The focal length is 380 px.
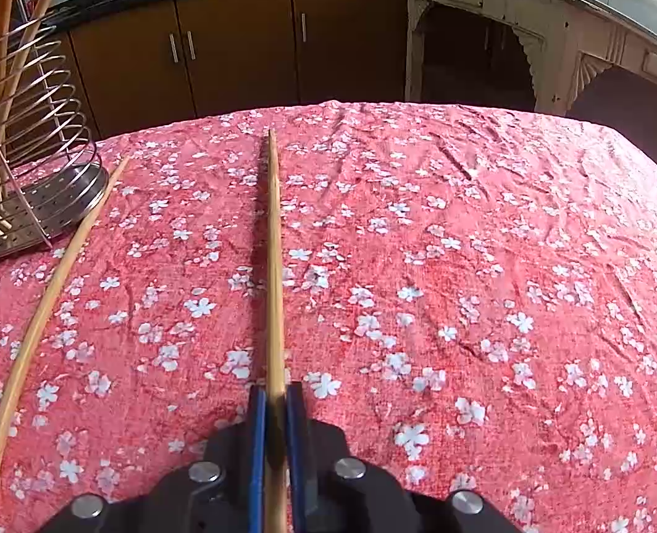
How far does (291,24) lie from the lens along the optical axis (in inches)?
43.54

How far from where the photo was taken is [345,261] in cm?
18.0

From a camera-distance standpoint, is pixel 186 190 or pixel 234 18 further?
pixel 234 18

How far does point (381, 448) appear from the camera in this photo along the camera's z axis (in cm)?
11.6

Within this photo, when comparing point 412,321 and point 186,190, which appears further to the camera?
point 186,190

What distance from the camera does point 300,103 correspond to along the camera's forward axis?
4.374 feet

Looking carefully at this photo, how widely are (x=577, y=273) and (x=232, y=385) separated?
0.188 meters

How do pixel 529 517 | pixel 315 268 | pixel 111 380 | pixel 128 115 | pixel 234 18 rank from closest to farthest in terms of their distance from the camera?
pixel 529 517 < pixel 111 380 < pixel 315 268 < pixel 234 18 < pixel 128 115

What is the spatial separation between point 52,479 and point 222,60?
1332 mm

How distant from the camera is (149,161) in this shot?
25.5 centimetres

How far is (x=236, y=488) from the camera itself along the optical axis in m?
0.071

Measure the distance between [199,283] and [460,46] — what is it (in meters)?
1.508

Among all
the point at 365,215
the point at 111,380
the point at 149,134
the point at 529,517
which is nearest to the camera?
the point at 529,517

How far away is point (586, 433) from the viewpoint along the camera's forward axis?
4.56 inches

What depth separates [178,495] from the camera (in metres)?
0.062

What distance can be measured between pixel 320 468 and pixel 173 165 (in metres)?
0.233

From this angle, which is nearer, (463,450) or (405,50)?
(463,450)

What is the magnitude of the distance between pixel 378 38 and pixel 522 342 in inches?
53.90

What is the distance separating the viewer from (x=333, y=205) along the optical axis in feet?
0.695

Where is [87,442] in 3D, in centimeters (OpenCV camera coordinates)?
(-8.8, 6.4, 10.8)

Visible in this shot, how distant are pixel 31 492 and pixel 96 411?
1.76 inches

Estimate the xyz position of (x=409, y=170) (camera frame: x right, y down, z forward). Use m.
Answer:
(0.055, -0.064, 0.246)

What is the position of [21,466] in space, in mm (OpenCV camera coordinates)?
(-117, 75, 95)
